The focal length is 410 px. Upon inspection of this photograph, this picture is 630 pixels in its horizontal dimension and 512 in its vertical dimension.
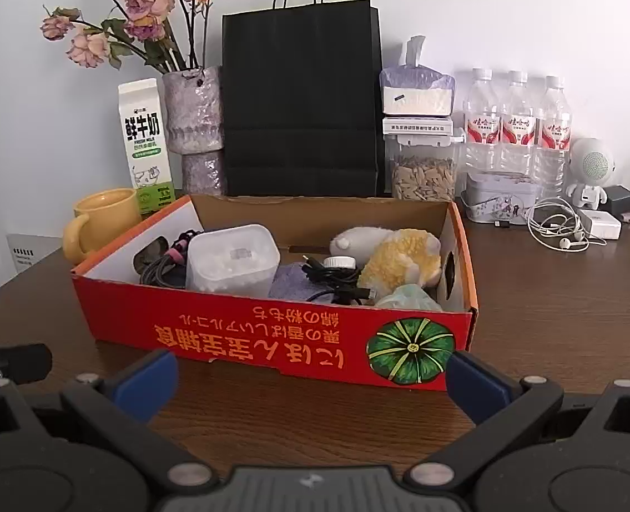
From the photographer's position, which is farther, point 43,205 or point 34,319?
point 43,205

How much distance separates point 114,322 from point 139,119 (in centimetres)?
42.7

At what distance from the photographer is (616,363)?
0.272 m

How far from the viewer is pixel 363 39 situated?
526 millimetres

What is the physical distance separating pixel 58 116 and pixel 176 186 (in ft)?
1.421

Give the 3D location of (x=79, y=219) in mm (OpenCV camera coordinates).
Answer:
(-301, -46, 464)

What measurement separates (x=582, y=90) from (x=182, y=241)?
2.182ft

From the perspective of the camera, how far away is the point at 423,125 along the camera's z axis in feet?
1.713

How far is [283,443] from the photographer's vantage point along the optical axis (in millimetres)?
243

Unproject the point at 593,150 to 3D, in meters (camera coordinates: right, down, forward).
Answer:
(0.448, -0.169, 0.538)

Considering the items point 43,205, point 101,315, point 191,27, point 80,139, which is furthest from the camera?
point 43,205

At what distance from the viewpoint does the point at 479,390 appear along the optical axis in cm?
10.3

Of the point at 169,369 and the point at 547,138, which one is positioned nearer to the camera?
the point at 169,369

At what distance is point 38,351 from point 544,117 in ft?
2.281

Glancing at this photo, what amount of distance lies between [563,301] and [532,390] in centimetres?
35.3

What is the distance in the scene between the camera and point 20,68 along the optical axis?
84.1 centimetres

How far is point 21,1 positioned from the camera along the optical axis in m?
0.752

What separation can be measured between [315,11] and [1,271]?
1.424 meters

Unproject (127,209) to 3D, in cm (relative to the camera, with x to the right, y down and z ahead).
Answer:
(-24.7, -6.1, 50.3)

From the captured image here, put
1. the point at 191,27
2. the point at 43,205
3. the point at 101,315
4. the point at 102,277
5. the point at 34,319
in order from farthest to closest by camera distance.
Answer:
the point at 43,205, the point at 191,27, the point at 34,319, the point at 102,277, the point at 101,315

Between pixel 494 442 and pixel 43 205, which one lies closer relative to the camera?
pixel 494 442

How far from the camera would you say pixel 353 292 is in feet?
1.142

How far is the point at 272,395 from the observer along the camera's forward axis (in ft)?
0.931
